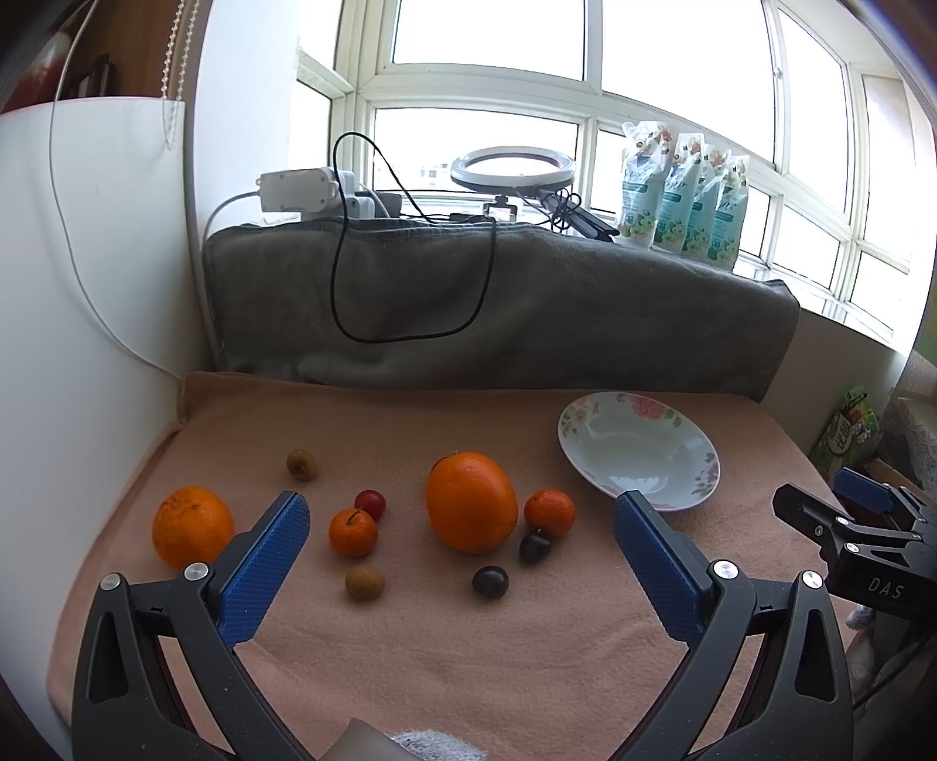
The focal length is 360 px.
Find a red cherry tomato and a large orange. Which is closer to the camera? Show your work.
Red cherry tomato: pixel (369, 500), depth ~ 27.1 cm
Large orange: pixel (469, 495), depth ~ 23.7 cm
Compare the depths: 23.7 < 27.1
Closer: large orange
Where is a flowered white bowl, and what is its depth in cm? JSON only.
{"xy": [626, 442], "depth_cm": 36.1}
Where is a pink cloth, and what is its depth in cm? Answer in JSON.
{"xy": [554, 669], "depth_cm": 17.1}
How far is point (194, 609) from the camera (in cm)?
4.8
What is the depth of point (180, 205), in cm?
28.3
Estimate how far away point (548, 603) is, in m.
0.217
